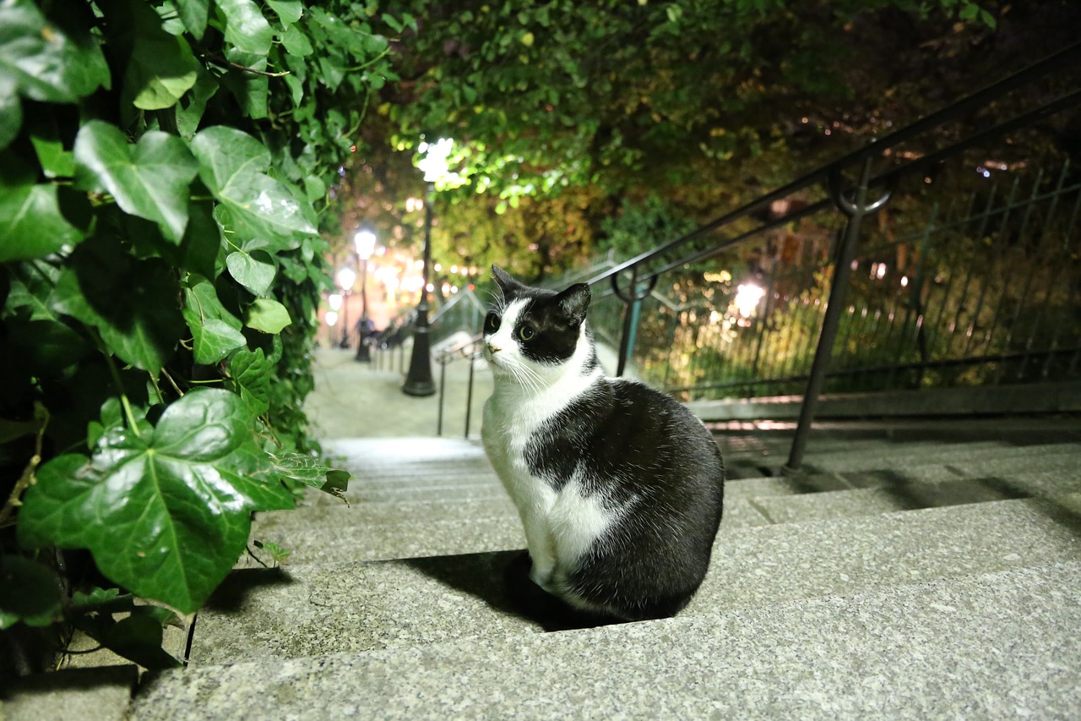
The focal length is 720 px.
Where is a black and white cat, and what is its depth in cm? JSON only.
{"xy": [595, 461], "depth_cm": 65.7}
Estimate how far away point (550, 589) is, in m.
0.68
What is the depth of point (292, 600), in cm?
59.9
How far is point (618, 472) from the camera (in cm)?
65.2
